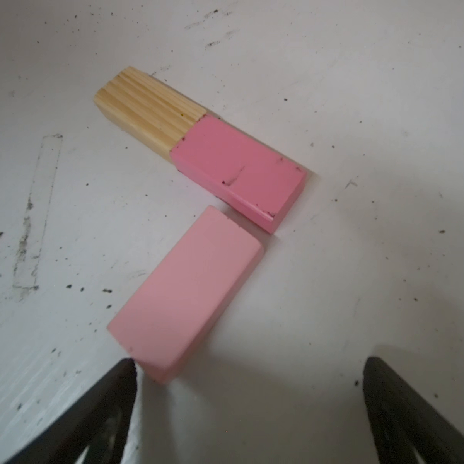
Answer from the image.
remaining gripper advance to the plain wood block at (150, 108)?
Approximately 8.8cm

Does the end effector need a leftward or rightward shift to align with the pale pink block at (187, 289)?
Left

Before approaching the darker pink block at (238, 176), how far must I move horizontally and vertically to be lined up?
0.5cm left, then 5.3cm up

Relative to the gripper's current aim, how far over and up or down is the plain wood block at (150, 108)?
5.3cm left, then 7.9cm up

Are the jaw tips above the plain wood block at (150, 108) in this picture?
No

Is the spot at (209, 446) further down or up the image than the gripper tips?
Down

